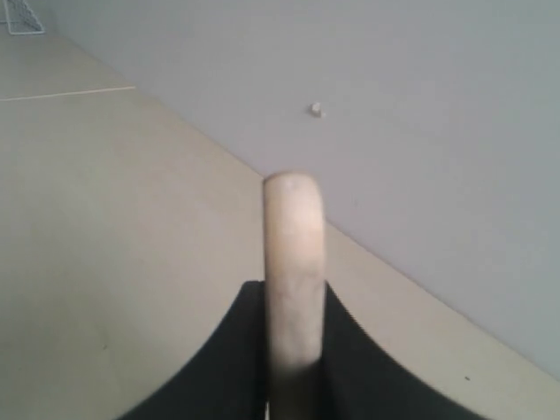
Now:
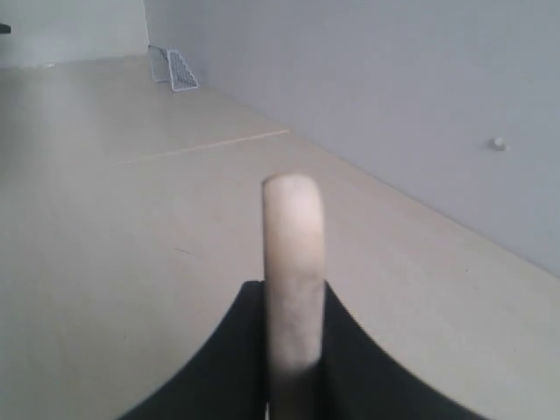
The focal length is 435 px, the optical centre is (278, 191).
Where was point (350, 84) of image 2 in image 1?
[190, 38]
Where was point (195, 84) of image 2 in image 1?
[40, 29]
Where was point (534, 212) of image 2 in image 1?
[344, 181]
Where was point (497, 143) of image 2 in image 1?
[314, 108]
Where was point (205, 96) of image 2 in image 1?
[49, 42]
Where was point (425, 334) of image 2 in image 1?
[213, 308]
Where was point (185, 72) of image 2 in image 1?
[27, 13]
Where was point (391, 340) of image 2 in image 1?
[174, 316]
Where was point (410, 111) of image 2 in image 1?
[243, 71]
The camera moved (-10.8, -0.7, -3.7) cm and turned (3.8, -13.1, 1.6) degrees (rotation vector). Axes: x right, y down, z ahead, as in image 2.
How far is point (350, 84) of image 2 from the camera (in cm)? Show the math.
In image 1: (190, 38)
Lens distortion: small
Without the rotation = (190, 38) rotated by (-3.8, 13.1, -1.6) degrees = (288, 74)
Disparity in x = 288 − 350 = -62 px
Pixels from centre = 288 − 278 = 10 px
Depth = (focal length × move right − pixels from centre × move ahead) ÷ disparity = (435 × (-10.8) − 10 × (-3.7)) ÷ (-62) = (-4698 − (-37)) ÷ (-62) = -4661 ÷ (-62) = 75.2 cm
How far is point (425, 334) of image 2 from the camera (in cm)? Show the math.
In image 1: (213, 308)
Lens distortion: small
Without the rotation = (213, 308) rotated by (-3.8, 13.1, -1.6) degrees = (316, 339)
Disparity in x = 316 − 425 = -109 px
Pixels from centre = 316 − 278 = 38 px
Depth = (focal length × move right − pixels from centre × move ahead) ÷ disparity = (435 × (-10.8) − 38 × (-3.7)) ÷ (-109) = (-4698 − (-140.6)) ÷ (-109) = -4557.4 ÷ (-109) = 41.8 cm
